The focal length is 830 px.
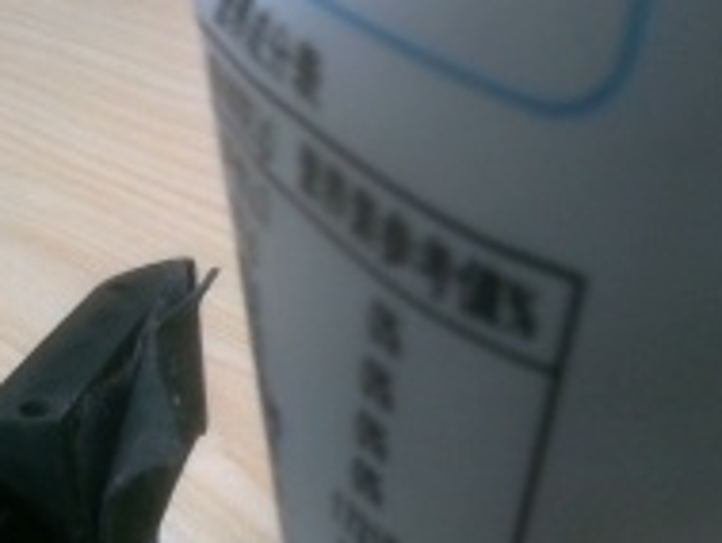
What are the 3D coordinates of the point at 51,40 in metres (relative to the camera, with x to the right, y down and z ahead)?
(-0.129, -0.097, 0.351)

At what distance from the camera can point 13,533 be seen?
75 millimetres

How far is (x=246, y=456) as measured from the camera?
17.2 cm

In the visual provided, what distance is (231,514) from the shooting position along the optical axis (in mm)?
161

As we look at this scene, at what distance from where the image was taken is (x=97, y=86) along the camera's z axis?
317 millimetres

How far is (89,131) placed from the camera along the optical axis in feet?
0.942

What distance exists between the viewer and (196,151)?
279 millimetres

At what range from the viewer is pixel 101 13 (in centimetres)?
37.7

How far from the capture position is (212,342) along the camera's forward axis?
0.200 m

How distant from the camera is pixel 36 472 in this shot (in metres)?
0.075

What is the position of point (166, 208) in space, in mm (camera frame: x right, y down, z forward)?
(-57, -19, 249)
